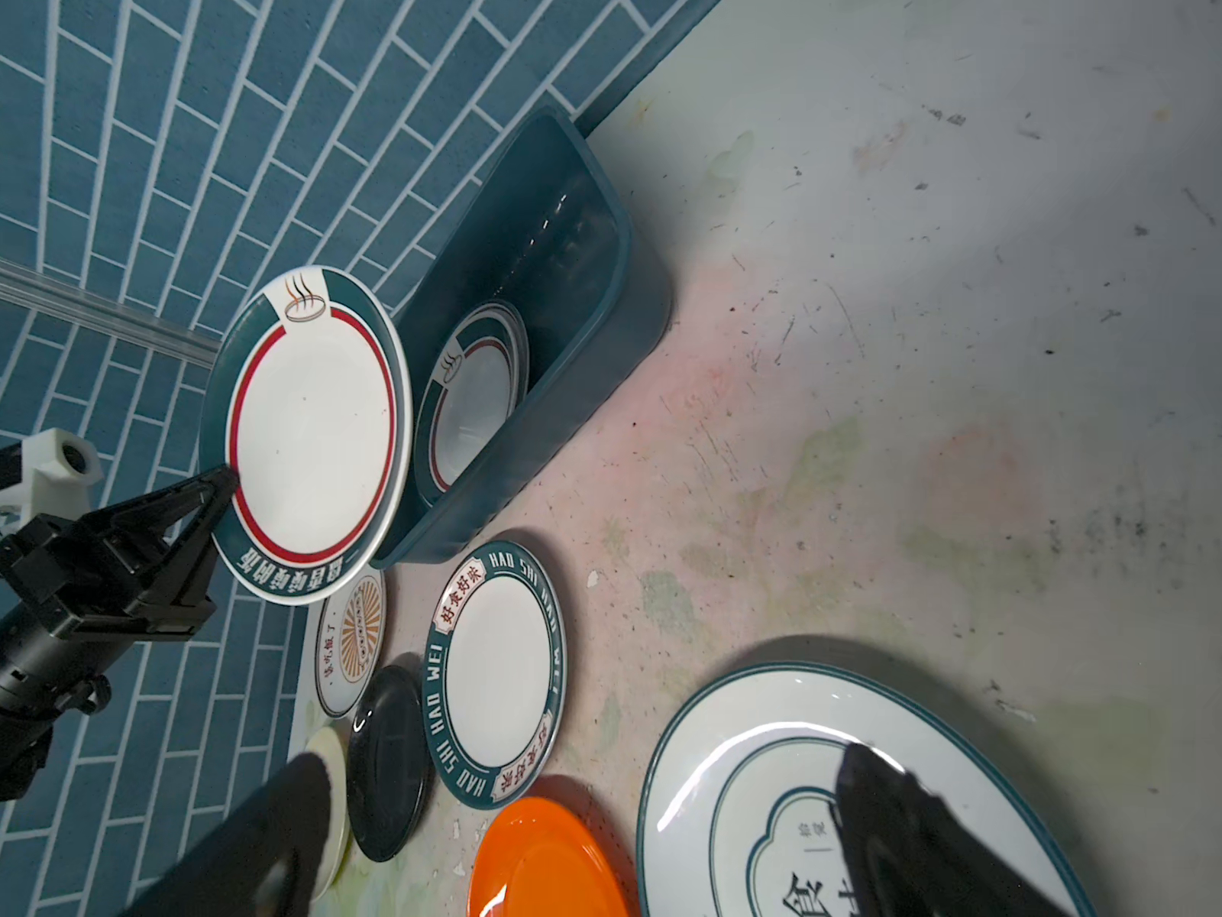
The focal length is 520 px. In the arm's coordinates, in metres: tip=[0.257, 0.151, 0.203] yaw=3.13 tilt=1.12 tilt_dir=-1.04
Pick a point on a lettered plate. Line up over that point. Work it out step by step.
Lettered plate: pixel (481, 371)
Spot straight below the gripper: (890, 743)
Gap right in the picture: about -0.288 m
Gap up in the picture: about 0.303 m
Picture right, in the arm's axes = (cos(yaw), sin(yaw)) = (cos(3.13), sin(3.13)) = (-1.000, 0.012)
Picture up, in the arm's axes = (-sin(yaw), cos(yaw)) = (-0.012, -1.000)
Move = gap right * picture right + gap up * picture up = -0.288 * (-1.000, 0.012) + 0.303 * (-0.012, -1.000) = (0.284, -0.306) m
New position = tip + move = (0.257, 0.151) + (0.284, -0.306) = (0.541, -0.155) m
Length of the move = sqrt(0.284^2 + (-0.306)^2) = 0.417 m
Lined up before moving (within 0.02 m)? 0.417 >= 0.02, so no
